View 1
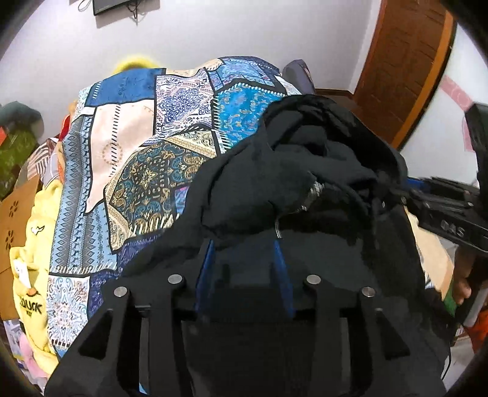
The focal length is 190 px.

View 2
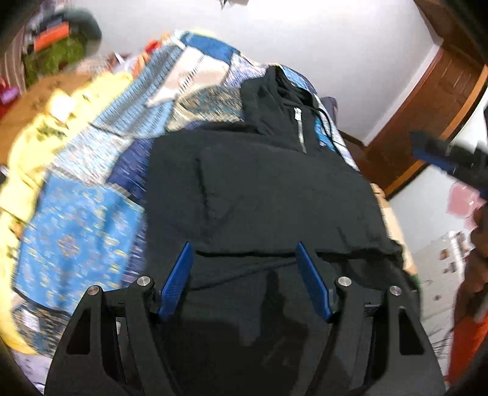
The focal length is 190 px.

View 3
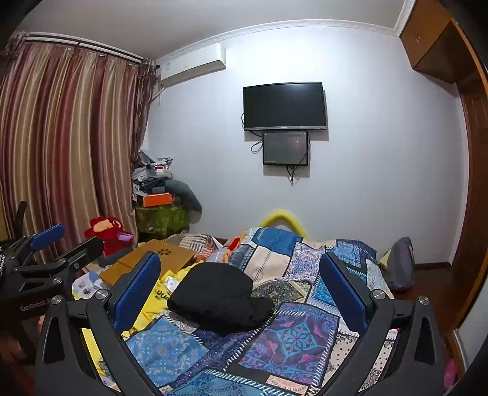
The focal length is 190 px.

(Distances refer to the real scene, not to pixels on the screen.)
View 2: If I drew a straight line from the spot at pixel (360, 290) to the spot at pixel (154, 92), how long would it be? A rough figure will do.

about 568 millimetres

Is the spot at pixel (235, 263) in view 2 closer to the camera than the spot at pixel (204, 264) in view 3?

yep

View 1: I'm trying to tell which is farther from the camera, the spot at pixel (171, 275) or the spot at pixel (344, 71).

the spot at pixel (344, 71)

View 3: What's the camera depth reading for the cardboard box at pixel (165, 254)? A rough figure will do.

about 964 millimetres

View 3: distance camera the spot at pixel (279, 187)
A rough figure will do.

about 1613 millimetres

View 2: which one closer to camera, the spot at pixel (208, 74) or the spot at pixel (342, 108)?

the spot at pixel (208, 74)

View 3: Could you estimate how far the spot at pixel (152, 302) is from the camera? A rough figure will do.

about 505 millimetres

